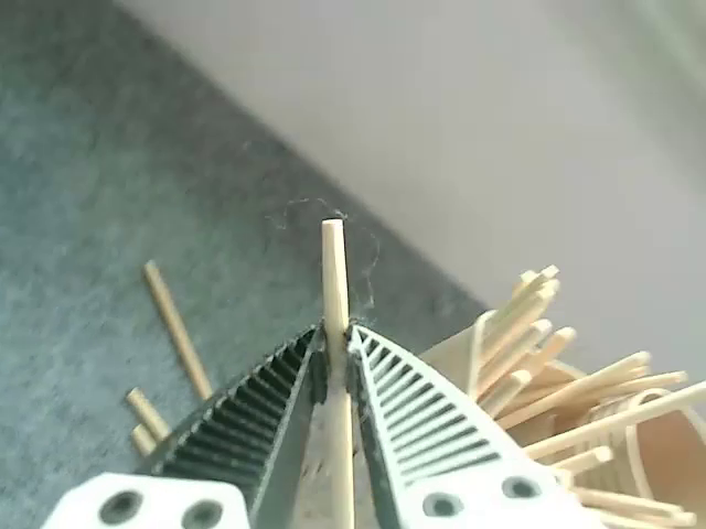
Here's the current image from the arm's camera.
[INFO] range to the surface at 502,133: 14.7 inches
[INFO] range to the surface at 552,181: 15.3 inches
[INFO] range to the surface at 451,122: 14.9 inches
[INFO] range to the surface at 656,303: 17.4 inches
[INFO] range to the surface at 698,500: 9.0 inches
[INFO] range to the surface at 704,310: 17.0 inches
